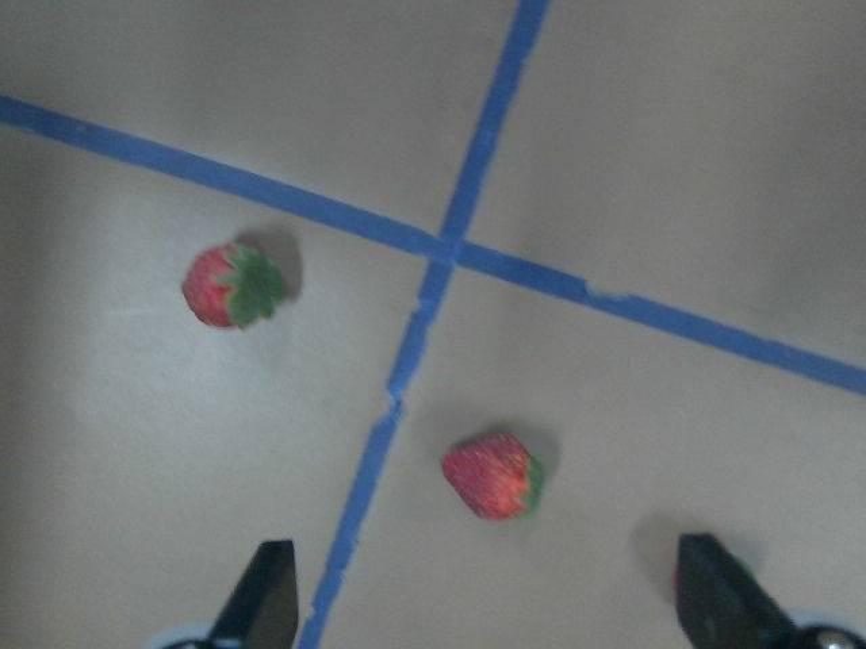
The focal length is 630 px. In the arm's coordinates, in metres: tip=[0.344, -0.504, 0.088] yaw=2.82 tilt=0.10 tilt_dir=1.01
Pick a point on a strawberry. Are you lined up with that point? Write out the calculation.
Strawberry: at (233, 284)
Spot straight below the gripper: (473, 424)
Gap right in the picture ≈ -0.080 m
Gap up in the picture ≈ 0.062 m
Picture right, in the arm's axes = (cos(yaw), sin(yaw)) = (cos(2.82), sin(2.82)) = (-0.949, 0.316)
Picture up, in the arm's axes = (-sin(yaw), cos(yaw)) = (-0.316, -0.949)
Move = gap right · picture right + gap up · picture up = -0.080 · (-0.949, 0.316) + 0.062 · (-0.316, -0.949) = (0.056, -0.084) m
Target = tip + move = (0.344, -0.504) + (0.056, -0.084) = (0.400, -0.588) m
Length of the move = √(0.056² + (-0.084)²) = 0.101 m
Lined up (within 0.02 m)? 0.101 ≥ 0.02, so no
